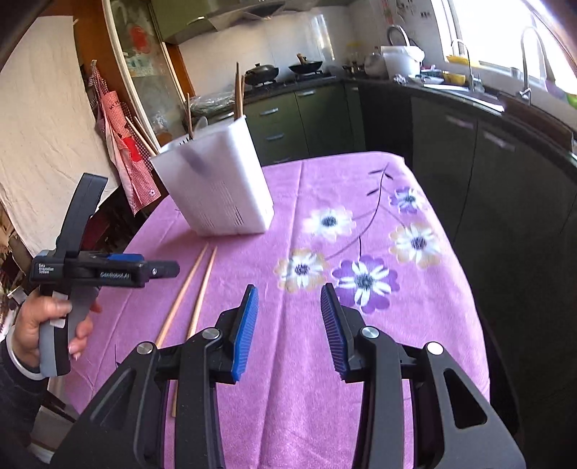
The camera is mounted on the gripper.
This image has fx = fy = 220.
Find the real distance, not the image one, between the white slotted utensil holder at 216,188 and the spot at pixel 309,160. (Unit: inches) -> 10.1 inches
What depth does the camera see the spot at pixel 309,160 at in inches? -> 18.0 inches
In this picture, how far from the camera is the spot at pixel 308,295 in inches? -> 8.8 inches
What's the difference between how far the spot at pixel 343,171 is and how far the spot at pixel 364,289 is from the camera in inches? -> 7.1 inches
